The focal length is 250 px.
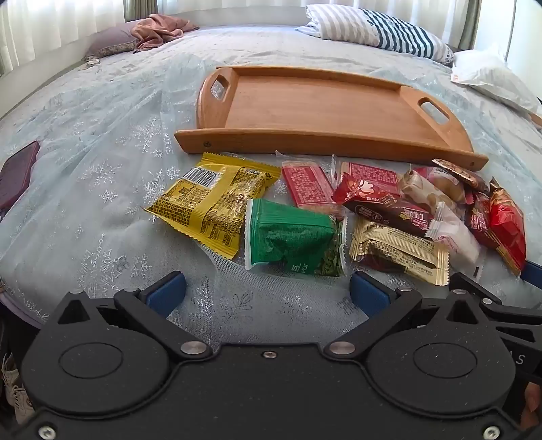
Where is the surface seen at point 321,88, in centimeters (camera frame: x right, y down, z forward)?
(8.3, -19.9, 36.5)

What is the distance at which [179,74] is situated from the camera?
379 millimetres

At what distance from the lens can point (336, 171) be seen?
22.1cm

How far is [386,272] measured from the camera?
153mm

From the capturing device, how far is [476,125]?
1.175 feet

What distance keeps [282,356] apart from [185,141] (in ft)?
0.720

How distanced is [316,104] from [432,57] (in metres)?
1.341

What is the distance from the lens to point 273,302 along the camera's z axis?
0.136 metres

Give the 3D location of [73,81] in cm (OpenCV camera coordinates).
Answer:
(-66.3, -44.7, 57.1)

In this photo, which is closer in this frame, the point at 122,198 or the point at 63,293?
the point at 63,293

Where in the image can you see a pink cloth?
(160, 29)

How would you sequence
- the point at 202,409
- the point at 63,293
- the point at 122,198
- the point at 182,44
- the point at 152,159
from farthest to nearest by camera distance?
the point at 182,44 > the point at 152,159 > the point at 122,198 > the point at 63,293 > the point at 202,409

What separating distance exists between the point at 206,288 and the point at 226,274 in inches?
0.59

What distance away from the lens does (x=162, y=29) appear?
936mm

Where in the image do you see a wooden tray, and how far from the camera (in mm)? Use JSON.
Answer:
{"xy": [315, 105], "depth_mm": 319}

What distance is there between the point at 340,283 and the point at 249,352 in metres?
0.101

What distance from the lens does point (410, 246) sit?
155 mm

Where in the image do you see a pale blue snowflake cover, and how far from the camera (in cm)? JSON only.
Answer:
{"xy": [101, 143], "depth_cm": 24.6}

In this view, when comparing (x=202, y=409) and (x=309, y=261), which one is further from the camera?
(x=309, y=261)

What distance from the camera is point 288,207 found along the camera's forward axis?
16.8cm
